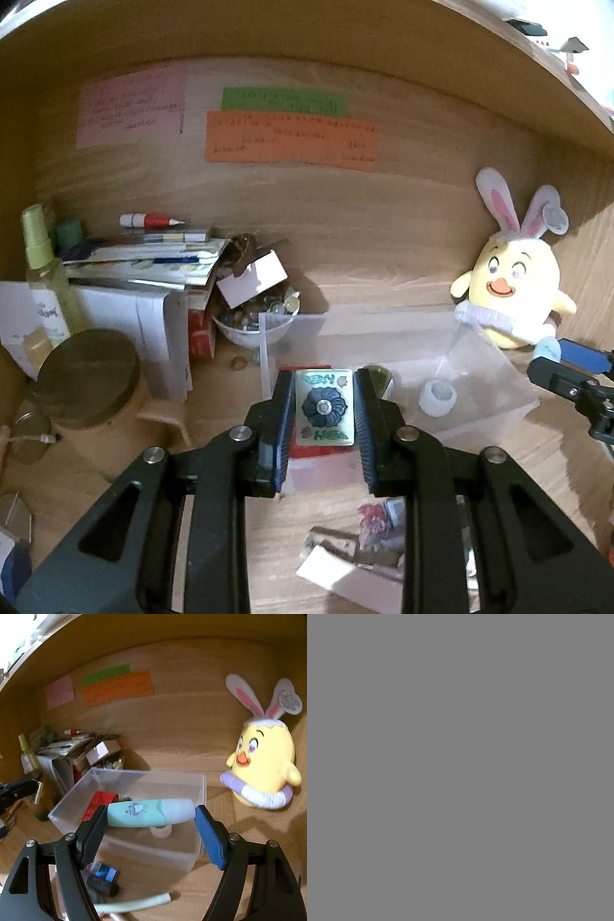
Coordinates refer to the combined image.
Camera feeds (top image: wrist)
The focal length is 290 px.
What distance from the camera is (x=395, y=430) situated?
0.077m

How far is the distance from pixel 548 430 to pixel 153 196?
58.3 centimetres

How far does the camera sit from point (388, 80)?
0.267 m

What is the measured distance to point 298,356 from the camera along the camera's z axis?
327 millimetres

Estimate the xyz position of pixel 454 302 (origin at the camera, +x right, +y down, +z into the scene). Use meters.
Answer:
(0.273, -0.007, 0.488)

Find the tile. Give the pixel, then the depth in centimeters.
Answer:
[325,406], 11.2 centimeters

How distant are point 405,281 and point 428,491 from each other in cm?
42.2

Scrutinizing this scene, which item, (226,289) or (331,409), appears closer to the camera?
(331,409)

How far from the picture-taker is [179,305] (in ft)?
0.829

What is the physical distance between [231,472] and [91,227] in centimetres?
38.4

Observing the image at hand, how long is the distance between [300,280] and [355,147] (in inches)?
7.72

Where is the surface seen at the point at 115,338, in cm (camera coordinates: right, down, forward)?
(-14.5, 2.4, 18.4)

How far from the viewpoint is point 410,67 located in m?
0.210

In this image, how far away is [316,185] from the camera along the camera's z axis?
338 millimetres

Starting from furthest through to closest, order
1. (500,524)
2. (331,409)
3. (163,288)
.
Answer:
(163,288)
(331,409)
(500,524)

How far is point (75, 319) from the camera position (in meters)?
0.187

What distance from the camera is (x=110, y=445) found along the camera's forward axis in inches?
5.81

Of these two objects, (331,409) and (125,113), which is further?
(125,113)
